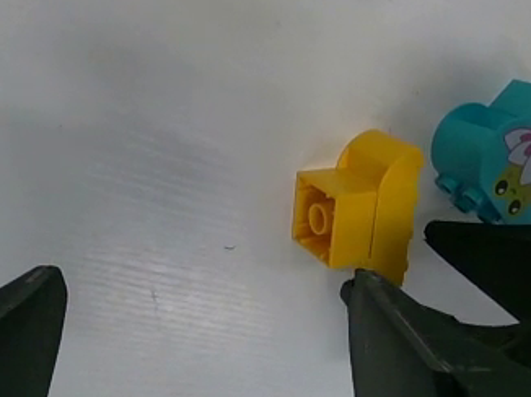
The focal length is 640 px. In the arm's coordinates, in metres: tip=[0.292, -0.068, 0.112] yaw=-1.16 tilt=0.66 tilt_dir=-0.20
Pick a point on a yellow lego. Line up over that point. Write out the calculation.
Yellow lego: pixel (354, 207)
Spot straight below the gripper: (89, 168)
Gap right in the picture ≈ 0.097 m
Gap up in the picture ≈ -0.017 m
Picture right, in the arm's axes = (cos(yaw), sin(yaw)) = (cos(-1.16), sin(-1.16)) = (0.399, -0.917)
Picture up, in the arm's axes = (-sin(yaw), cos(yaw)) = (0.917, 0.399)
Move = gap right · picture right + gap up · picture up = 0.097 · (0.399, -0.917) + (-0.017) · (0.917, 0.399) = (0.023, -0.096) m
Target = tip + move = (0.292, -0.068) + (0.023, -0.096) = (0.315, -0.164) m
Length of the move = √(0.023² + (-0.096)²) = 0.099 m
Lined up already (within 0.02 m)? 0.099 ≥ 0.02, so no
